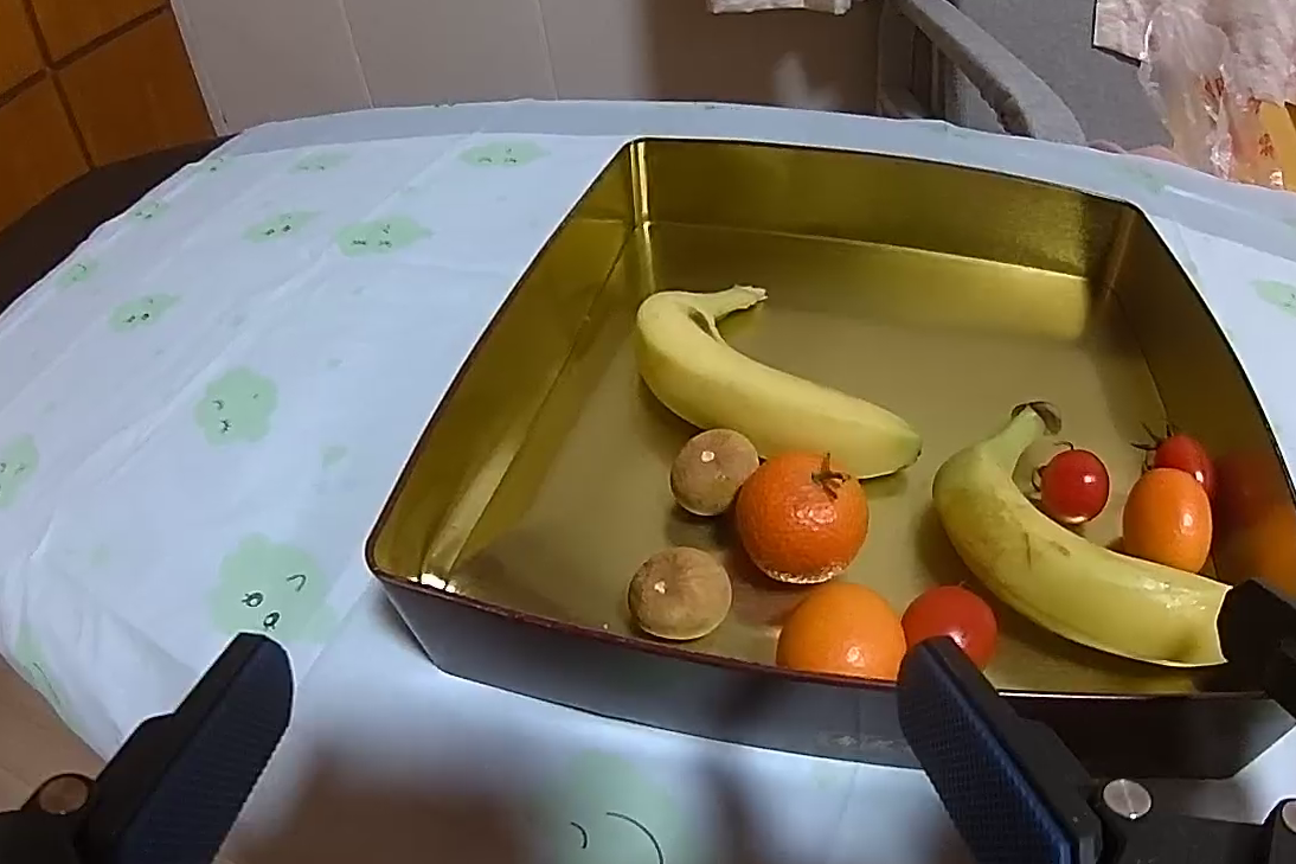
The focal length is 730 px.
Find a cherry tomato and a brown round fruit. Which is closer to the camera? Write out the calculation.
Cherry tomato: pixel (956, 612), depth ≈ 17.7 cm
Brown round fruit: pixel (713, 467), depth ≈ 22.2 cm
Comparison: 17.7 < 22.2
Closer to the camera: cherry tomato
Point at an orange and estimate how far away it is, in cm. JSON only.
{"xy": [799, 510], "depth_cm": 19.8}
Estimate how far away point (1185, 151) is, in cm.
56.8
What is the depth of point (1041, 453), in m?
0.24
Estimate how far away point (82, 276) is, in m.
0.52
